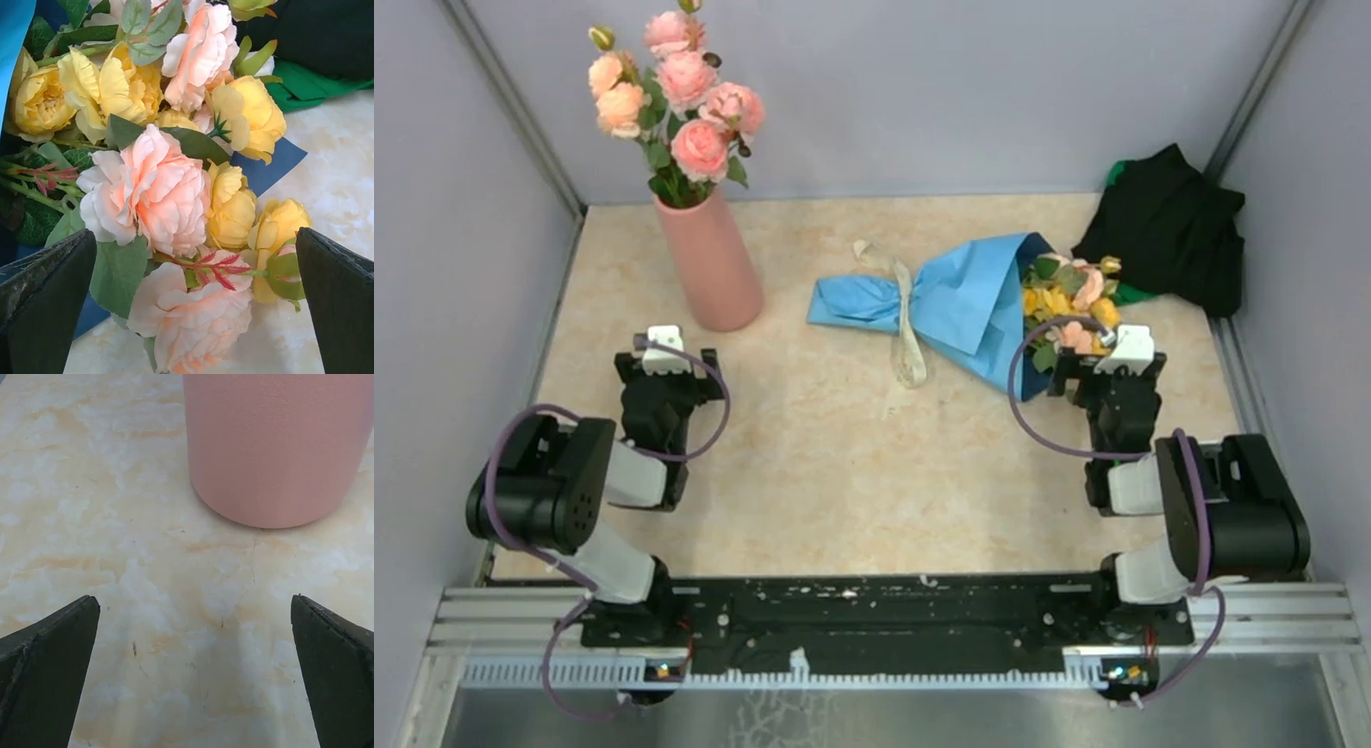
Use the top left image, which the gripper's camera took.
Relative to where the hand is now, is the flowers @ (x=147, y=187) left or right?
Left!
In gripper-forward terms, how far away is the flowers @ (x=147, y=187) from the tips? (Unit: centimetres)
It's 1.9 cm.
